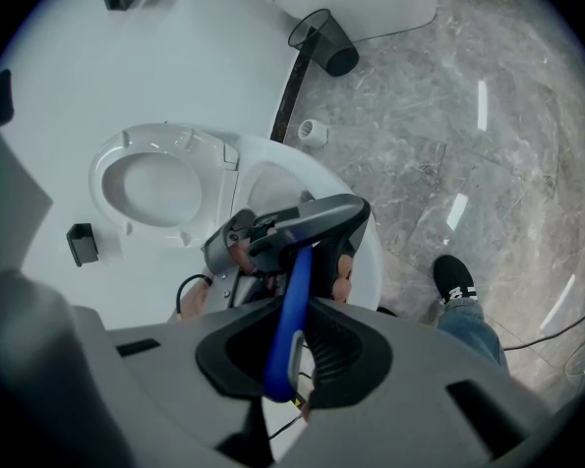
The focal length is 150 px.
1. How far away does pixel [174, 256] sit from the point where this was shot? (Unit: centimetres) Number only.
63.6
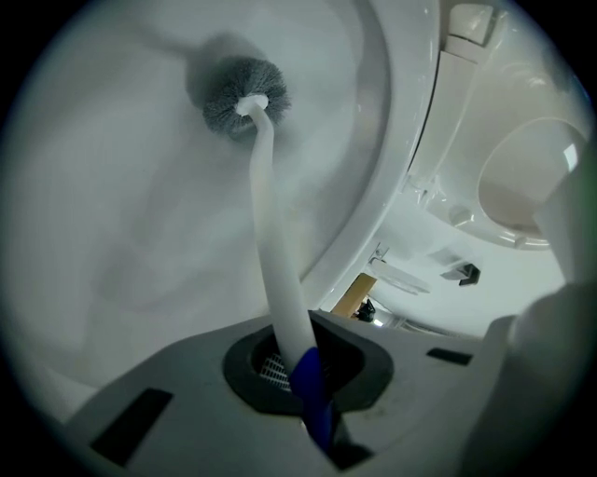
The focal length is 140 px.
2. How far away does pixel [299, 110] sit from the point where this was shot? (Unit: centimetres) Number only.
18.2
